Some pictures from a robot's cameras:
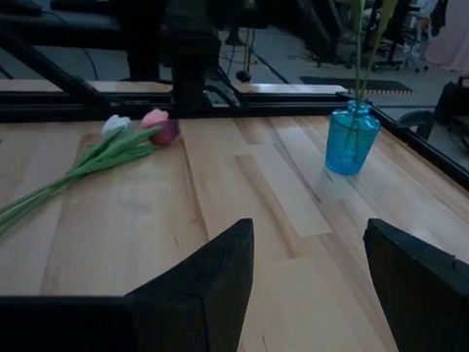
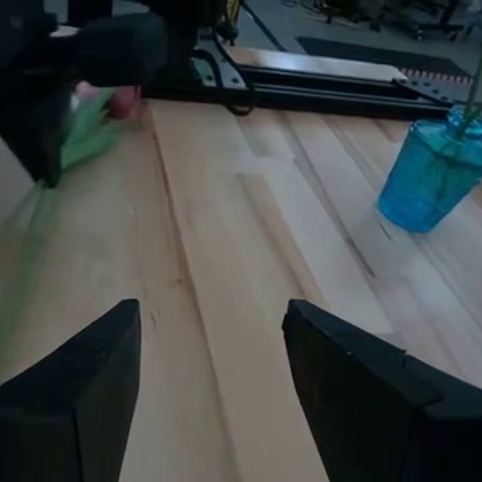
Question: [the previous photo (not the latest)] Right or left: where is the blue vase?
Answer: Right

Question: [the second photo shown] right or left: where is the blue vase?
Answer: Right

